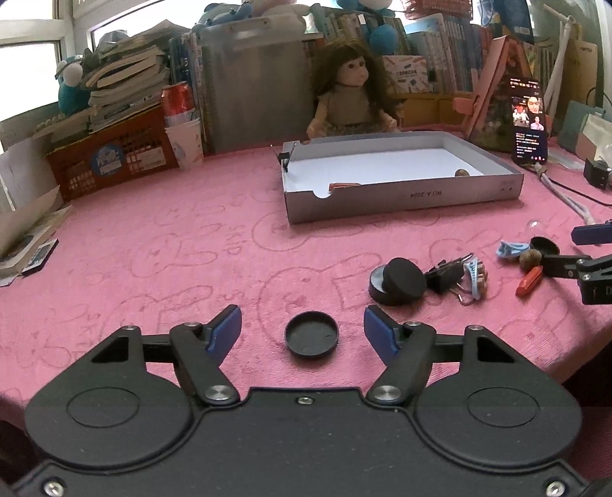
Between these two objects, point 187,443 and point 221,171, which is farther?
point 221,171

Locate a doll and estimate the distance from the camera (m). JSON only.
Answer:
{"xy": [354, 99], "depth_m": 0.519}

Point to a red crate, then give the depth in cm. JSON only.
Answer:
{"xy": [111, 161], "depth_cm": 55.3}

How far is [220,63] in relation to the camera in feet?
1.717

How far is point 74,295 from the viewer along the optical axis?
230 mm

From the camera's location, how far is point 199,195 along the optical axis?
406 mm

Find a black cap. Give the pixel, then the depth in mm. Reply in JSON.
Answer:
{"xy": [311, 334], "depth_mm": 173}

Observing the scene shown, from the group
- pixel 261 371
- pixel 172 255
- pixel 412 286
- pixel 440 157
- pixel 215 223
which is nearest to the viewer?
pixel 261 371

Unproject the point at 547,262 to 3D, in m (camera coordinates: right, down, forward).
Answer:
(0.214, 0.019, 0.183)

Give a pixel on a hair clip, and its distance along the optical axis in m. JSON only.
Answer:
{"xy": [474, 273], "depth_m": 0.184}

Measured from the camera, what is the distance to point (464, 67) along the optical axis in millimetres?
585

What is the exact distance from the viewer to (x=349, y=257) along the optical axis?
24.0 cm

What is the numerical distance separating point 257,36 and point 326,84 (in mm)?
206

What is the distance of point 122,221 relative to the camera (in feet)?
1.217

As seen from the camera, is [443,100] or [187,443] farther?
[443,100]

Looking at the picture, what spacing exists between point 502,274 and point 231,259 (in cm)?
24.0

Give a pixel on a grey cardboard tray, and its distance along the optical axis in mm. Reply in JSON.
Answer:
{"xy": [401, 198], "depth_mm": 284}

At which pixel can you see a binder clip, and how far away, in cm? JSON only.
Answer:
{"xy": [445, 273], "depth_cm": 18.6}

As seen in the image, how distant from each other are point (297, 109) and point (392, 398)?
626mm

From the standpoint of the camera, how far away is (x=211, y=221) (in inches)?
12.83

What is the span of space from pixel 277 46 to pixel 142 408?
670 mm

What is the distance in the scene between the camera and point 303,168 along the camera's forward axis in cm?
44.0

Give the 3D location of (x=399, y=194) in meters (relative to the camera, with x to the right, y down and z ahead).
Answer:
(0.097, -0.048, 0.281)
